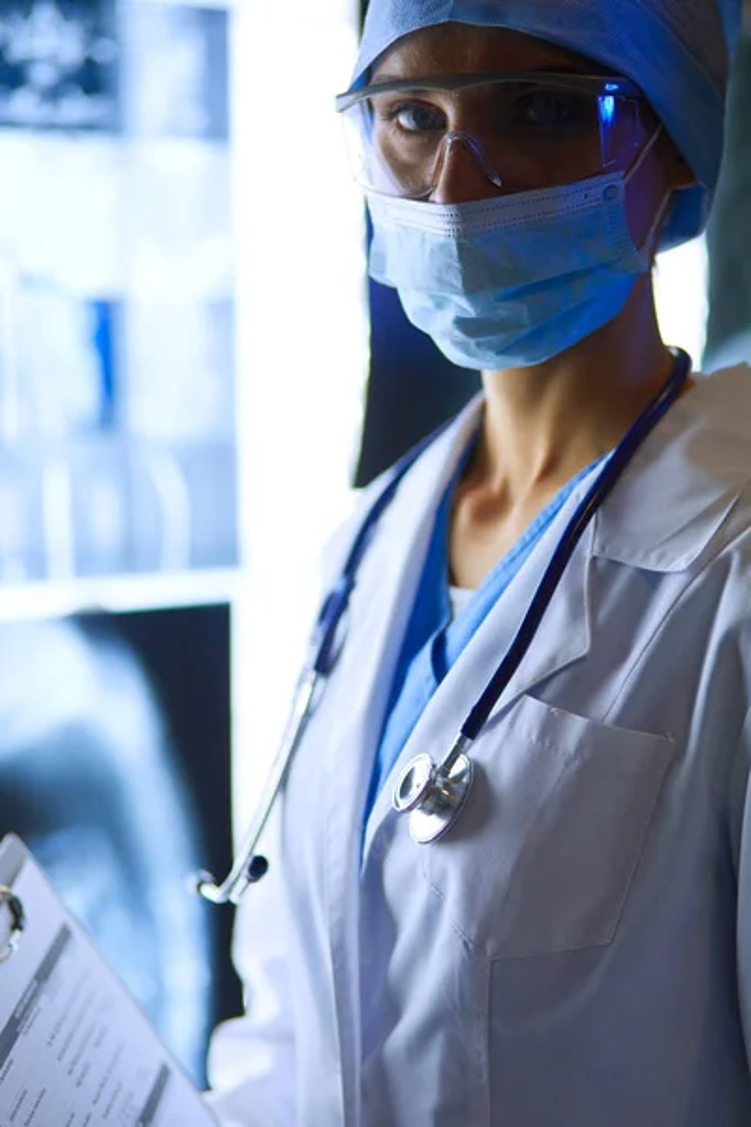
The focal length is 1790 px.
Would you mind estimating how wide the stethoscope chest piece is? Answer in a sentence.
The span of the stethoscope chest piece from edge to edge is 44 mm.
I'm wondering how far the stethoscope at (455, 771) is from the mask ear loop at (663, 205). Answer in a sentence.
distance from the mask ear loop at (663, 205) to the stethoscope at (455, 771) is roughly 324 mm
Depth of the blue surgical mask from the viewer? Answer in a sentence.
The scene depth at the blue surgical mask is 890 mm.
